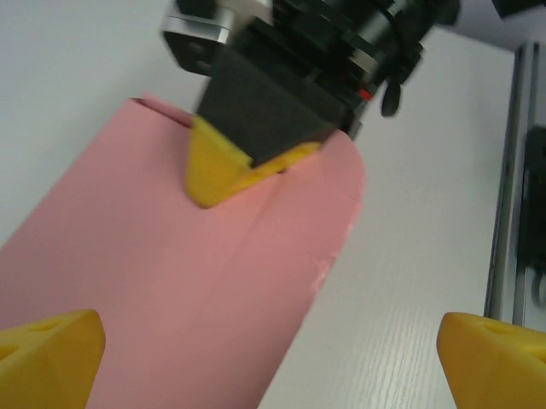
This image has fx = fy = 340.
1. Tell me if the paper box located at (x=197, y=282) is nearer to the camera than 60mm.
No
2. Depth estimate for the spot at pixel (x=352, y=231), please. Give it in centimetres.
Approximately 32.0cm
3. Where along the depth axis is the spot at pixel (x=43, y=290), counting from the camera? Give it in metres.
Approximately 0.154m
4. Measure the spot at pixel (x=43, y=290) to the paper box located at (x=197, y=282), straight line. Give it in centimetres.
Approximately 7.2cm
